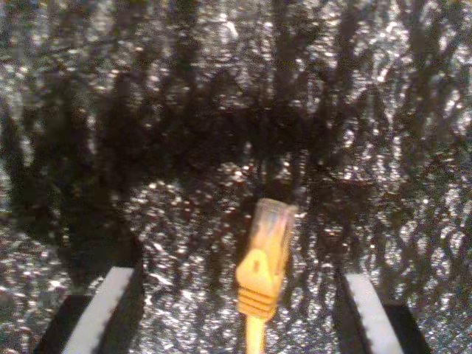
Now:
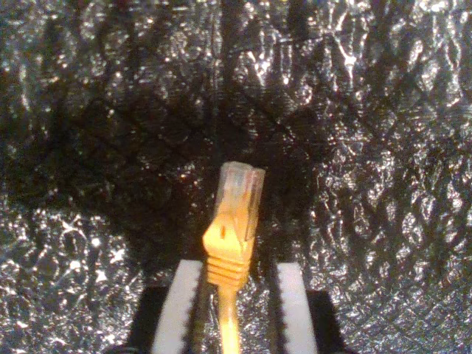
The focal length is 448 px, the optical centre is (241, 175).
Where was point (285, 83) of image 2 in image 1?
[329, 128]
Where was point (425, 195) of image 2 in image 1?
[455, 230]
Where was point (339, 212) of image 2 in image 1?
[373, 244]
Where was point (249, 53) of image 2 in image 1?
[297, 101]
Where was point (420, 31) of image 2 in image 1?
[457, 81]
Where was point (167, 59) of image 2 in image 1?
[222, 107]
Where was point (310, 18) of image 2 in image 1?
[355, 71]
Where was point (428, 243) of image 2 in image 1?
[455, 274]
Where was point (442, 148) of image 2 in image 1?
out of view
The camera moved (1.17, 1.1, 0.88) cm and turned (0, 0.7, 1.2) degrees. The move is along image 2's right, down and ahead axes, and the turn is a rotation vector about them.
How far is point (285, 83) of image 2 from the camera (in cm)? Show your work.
Match in image 1: (329, 128)
Lens distortion: small
With the camera's turn undone = (329, 128) rotated by (0, -0.7, -1.2) degrees = (322, 126)
Shift in y = 126 − 83 = 43 px
Pixels from centre = 126 − 175 = -49 px
Depth = (focal length × move down − pixels from centre × move ahead) ÷ shift = (448 × 1.1 − (-49) × 0.88) ÷ 43 = (492.8 − (-43.12)) ÷ 43 = 535.92 ÷ 43 = 12.5 cm
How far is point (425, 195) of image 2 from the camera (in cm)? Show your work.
Match in image 1: (455, 230)
Lens distortion: small
With the camera's turn undone = (455, 230) rotated by (0, -0.7, -1.2) degrees = (449, 225)
Shift in y = 225 − 195 = 30 px
Pixels from centre = 225 − 175 = 50 px
Depth = (focal length × move down − pixels from centre × move ahead) ÷ shift = (448 × 1.1 − 50 × 0.88) ÷ 30 = (492.8 − 44) ÷ 30 = 448.8 ÷ 30 = 15.0 cm
